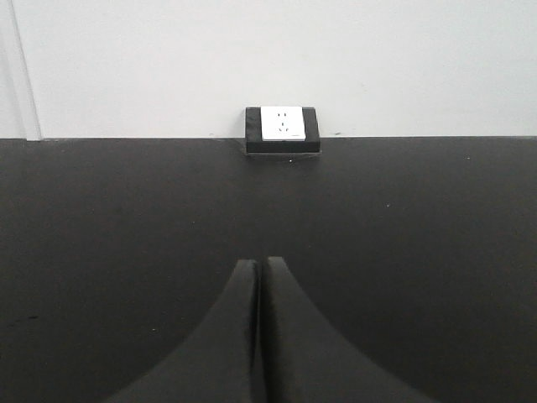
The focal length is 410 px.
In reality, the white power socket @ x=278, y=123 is 86 mm wide.
